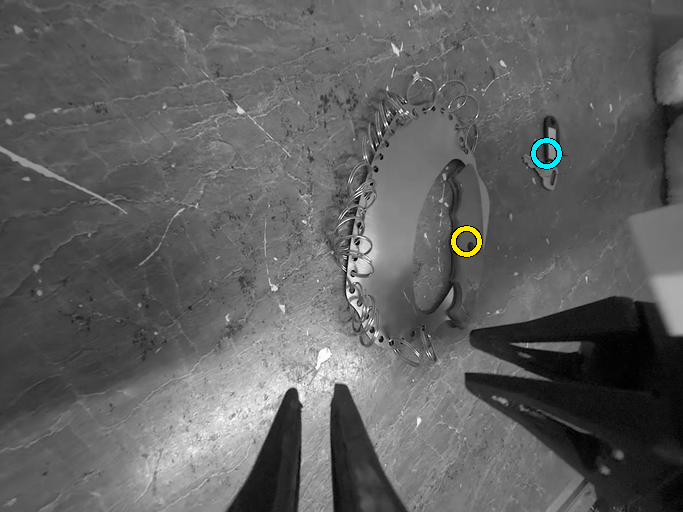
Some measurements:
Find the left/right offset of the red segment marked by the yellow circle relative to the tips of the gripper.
right: 4.6 inches
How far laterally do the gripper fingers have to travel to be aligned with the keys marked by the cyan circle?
right: 9.1 inches
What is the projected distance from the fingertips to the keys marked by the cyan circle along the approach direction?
8.9 inches
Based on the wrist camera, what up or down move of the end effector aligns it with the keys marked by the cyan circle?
up: 1.4 inches
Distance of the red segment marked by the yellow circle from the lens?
8.6 inches
